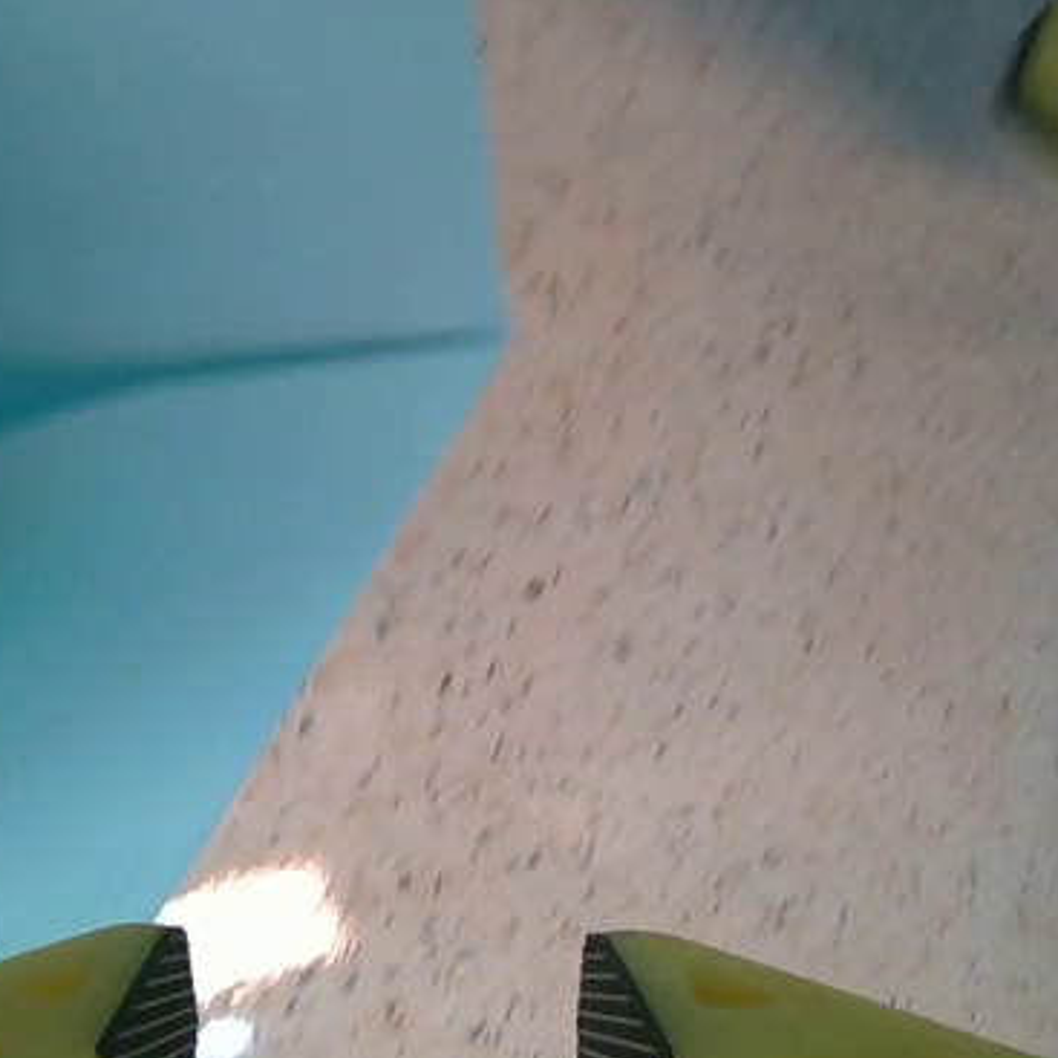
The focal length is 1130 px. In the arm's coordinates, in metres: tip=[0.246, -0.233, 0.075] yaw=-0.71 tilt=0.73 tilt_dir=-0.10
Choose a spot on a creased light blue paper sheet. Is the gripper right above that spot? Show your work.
Creased light blue paper sheet: at (136, 139)
Where the gripper would land: (93, 797)
Error right in the image ~ 0.007 m
Error up in the image ~ 0.085 m
Image right, in the arm's axes = (cos(yaw), sin(yaw)) = (cos(-0.71), sin(-0.71)) = (0.758, -0.652)
Image up, in the arm's axes = (-sin(yaw), cos(yaw)) = (0.652, 0.758)
Move = error right * image right + error up * image up = 0.007 * (0.758, -0.652) + 0.085 * (0.652, 0.758) = (0.061, 0.060) m
Goal = tip + move = (0.246, -0.233) + (0.061, 0.060) = (0.307, -0.173) m
Distance to move = sqrt(0.061**2 + 0.060**2) = 0.086 m
Lined up (within 0.02 m)? 0.086 >= 0.02, so no
